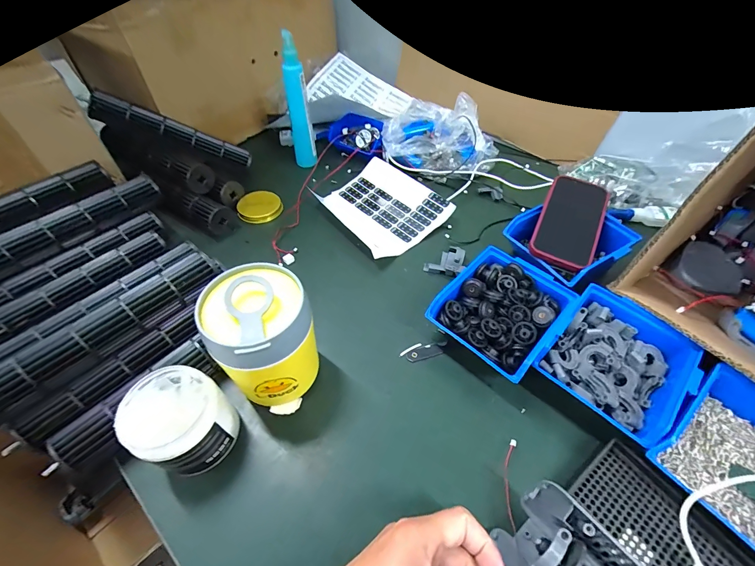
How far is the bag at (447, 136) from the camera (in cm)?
59.0
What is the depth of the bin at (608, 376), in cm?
34.7
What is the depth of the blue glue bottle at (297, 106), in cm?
58.4
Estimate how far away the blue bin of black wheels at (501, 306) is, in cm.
39.1
